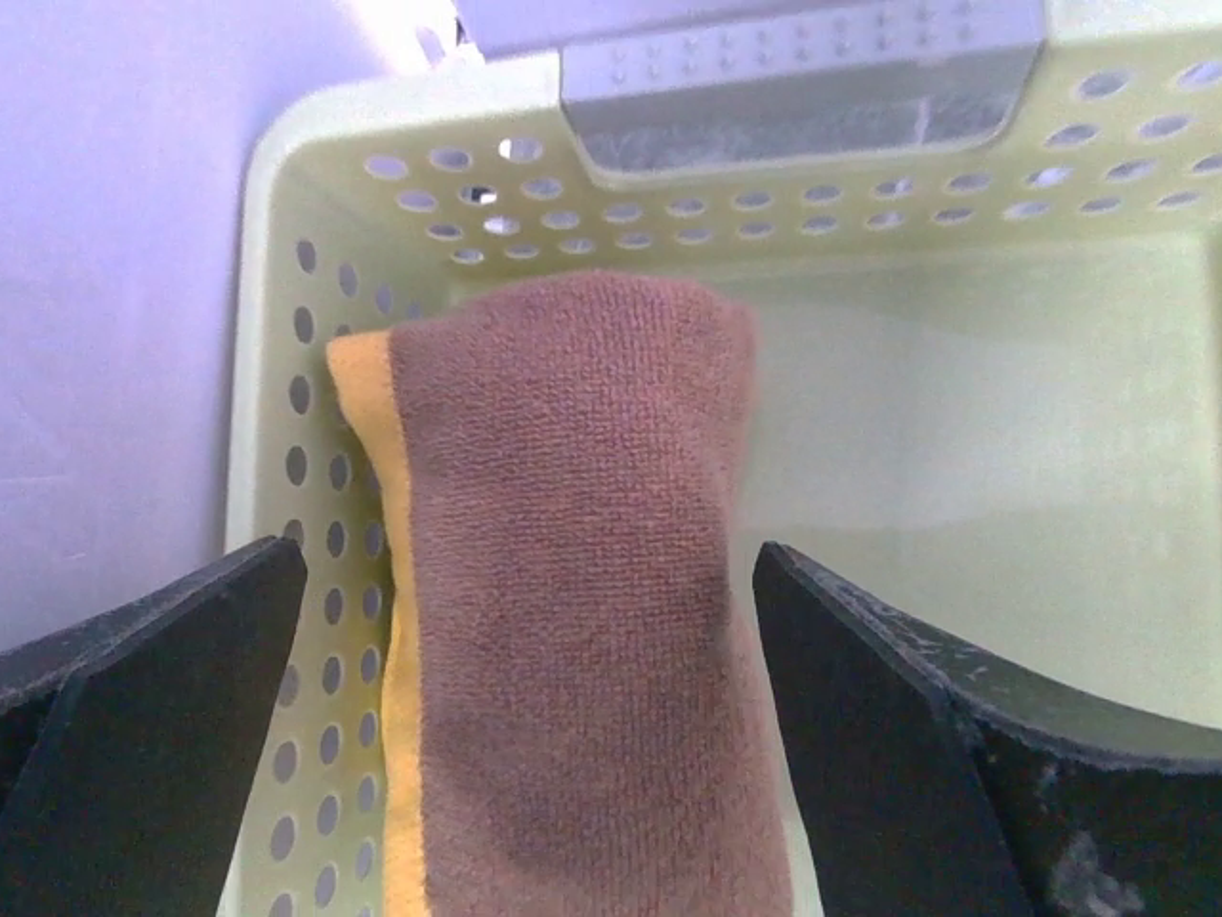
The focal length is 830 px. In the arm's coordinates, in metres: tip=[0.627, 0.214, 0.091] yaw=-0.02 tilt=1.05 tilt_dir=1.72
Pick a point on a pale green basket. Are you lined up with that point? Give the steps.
Pale green basket: at (993, 383)
Spot straight below the gripper: (525, 560)
Error right in the image ~ 0.094 m
Error up in the image ~ 0.045 m
Image right, in the arm's axes = (cos(yaw), sin(yaw)) = (cos(-0.02), sin(-0.02)) = (1.000, -0.020)
Image up, in the arm's axes = (-sin(yaw), cos(yaw)) = (0.020, 1.000)
Move = error right * image right + error up * image up = 0.094 * (1.000, -0.020) + 0.045 * (0.020, 1.000) = (0.095, 0.043) m
Target = tip + move = (0.627, 0.214) + (0.095, 0.043) = (0.722, 0.257) m
Distance to move = sqrt(0.095**2 + 0.043**2) = 0.104 m
Lined up (within 0.02 m)? 0.104 >= 0.02, so no
